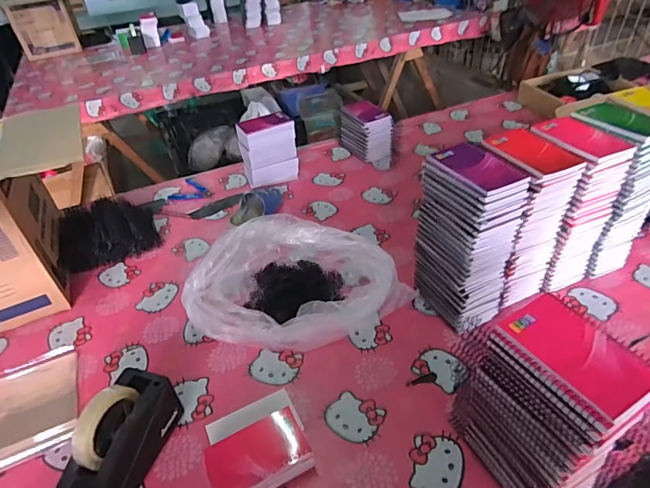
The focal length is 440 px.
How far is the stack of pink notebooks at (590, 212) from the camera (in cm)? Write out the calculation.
Edges: (566, 116), (578, 282)
Actual size across the view ≈ 29.7 cm
Size in the image = √((578 − 566)² + (282 − 116)²) = 166 px
Distance = focal length × actual size / size in the image = 440 × 29.7 / 166 = 78.7 cm
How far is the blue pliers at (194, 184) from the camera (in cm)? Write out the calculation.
Edges: (167, 198), (211, 193)
Actual size across the view ≈ 11.9 cm
Size in the image = √((211 − 167)² + (198 − 193)²) = 44 px
Distance = focal length × actual size / size in the image = 440 × 11.9 / 44 = 119.0 cm
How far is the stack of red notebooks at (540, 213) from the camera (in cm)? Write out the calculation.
Edges: (516, 128), (535, 294)
Actual size across the view ≈ 28.9 cm
Size in the image = √((535 − 516)² + (294 − 128)²) = 167 px
Distance = focal length × actual size / size in the image = 440 × 28.9 / 167 = 76.1 cm
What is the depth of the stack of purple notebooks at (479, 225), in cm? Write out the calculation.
Edges: (479, 144), (458, 332)
Actual size across the view ≈ 32.0 cm
Size in the image = √((479 − 458)² + (332 − 144)²) = 189 px
Distance = focal length × actual size / size in the image = 440 × 32.0 / 189 = 74.5 cm
